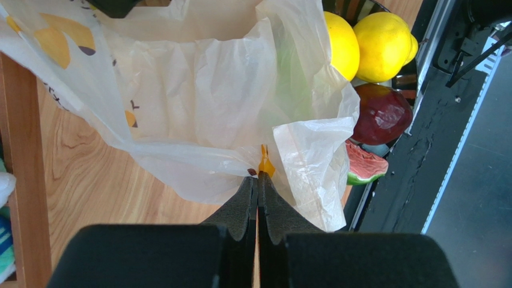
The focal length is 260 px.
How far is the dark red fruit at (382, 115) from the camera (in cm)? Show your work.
Physical size ≈ 6.5 cm
Endpoints: (381, 143), (384, 86)
Apparent size = √((384 − 381)² + (143 − 86)²) = 57 px
Distance = focal length × physical size / apparent size = 260 × 6.5 / 57 = 29.6 cm
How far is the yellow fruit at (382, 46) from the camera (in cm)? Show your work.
Physical size ≈ 5.6 cm
Endpoints: (360, 48), (412, 45)
Apparent size = √((412 − 360)² + (48 − 45)²) = 52 px
Distance = focal length × physical size / apparent size = 260 × 5.6 / 52 = 28.0 cm
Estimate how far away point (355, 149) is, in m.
0.33
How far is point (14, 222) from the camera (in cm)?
24.6
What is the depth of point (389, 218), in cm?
40.9
